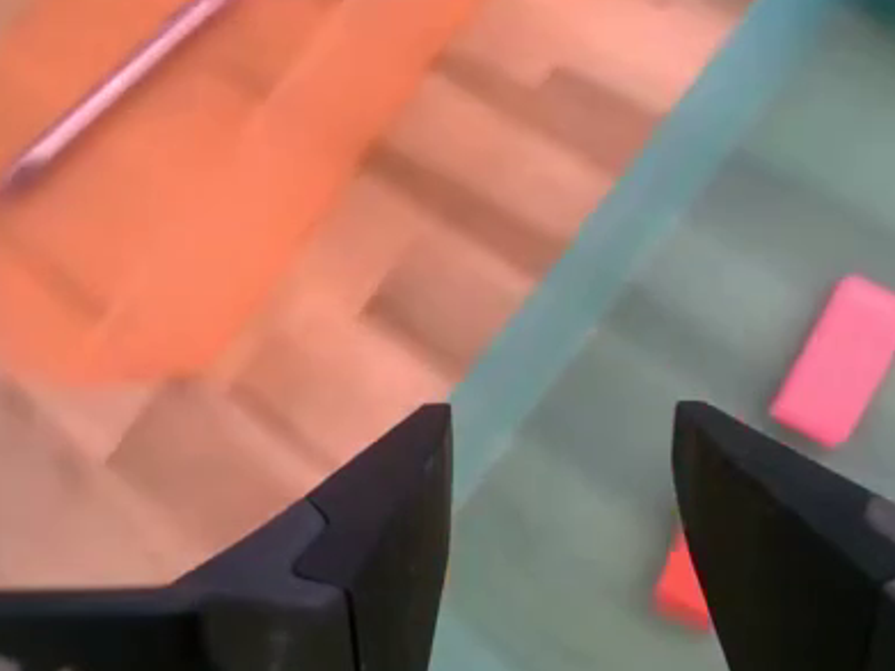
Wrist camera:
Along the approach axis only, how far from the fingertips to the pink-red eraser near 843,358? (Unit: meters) 0.106
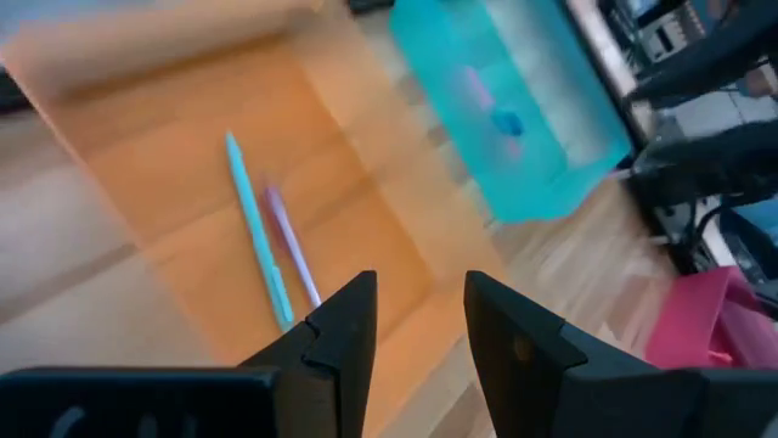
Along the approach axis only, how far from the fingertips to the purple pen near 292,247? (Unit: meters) 0.153
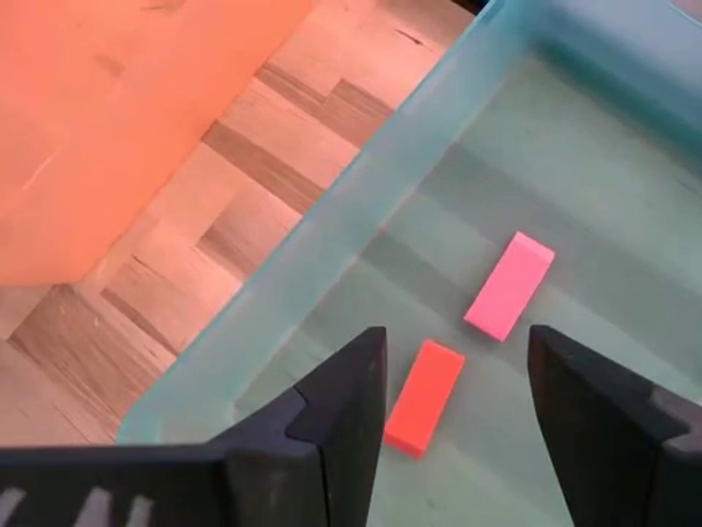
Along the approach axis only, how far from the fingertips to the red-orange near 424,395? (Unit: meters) 0.081
